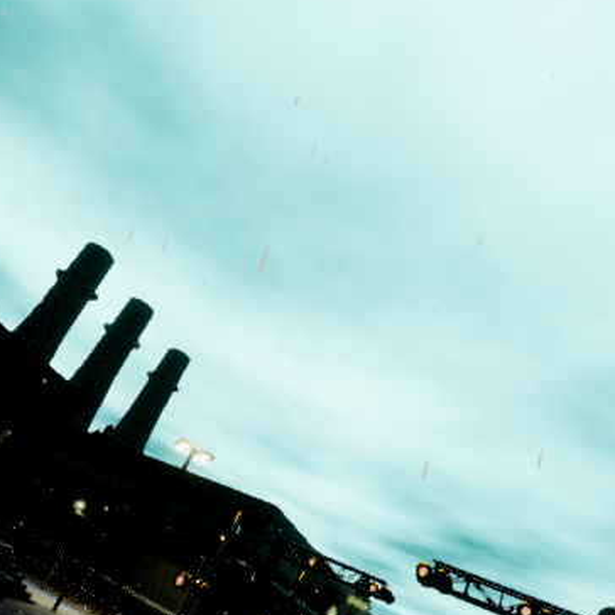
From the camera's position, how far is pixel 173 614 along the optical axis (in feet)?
96.9

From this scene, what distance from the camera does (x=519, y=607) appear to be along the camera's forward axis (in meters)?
20.7

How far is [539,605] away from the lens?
2094 centimetres

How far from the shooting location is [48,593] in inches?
1017
